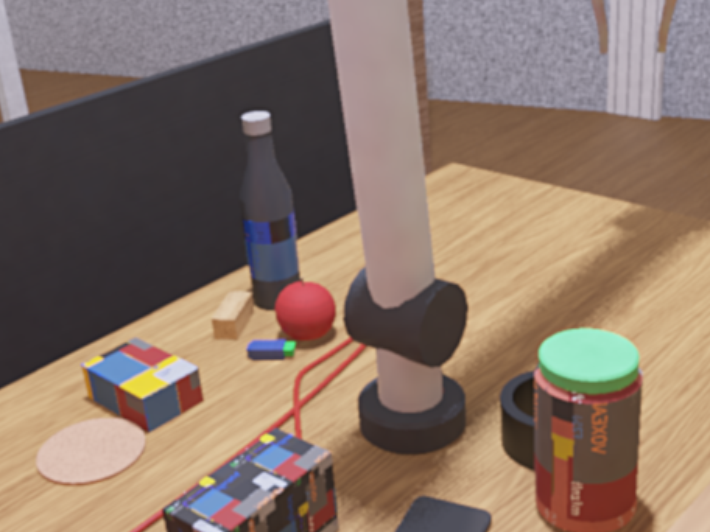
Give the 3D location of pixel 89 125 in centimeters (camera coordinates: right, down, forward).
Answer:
(-33.8, -17.9, 130.4)

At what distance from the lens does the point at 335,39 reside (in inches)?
31.39

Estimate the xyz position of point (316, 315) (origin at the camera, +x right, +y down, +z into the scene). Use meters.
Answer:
(-0.041, 0.053, 1.112)

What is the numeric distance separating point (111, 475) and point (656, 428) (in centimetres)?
50.3

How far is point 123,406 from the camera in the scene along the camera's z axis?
102.2cm

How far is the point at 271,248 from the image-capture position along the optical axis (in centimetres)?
117.8

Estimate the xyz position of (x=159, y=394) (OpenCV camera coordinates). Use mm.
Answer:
(-191, 125, 1002)

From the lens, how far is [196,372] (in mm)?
1032

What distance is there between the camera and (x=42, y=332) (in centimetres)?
132.8

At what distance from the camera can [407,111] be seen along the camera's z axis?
0.814 metres

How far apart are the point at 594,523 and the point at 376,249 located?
11.11 inches

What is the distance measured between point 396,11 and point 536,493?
40.6 cm

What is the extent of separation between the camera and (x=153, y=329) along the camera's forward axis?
1.198 meters

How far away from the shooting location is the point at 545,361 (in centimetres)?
79.0

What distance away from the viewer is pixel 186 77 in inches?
55.09
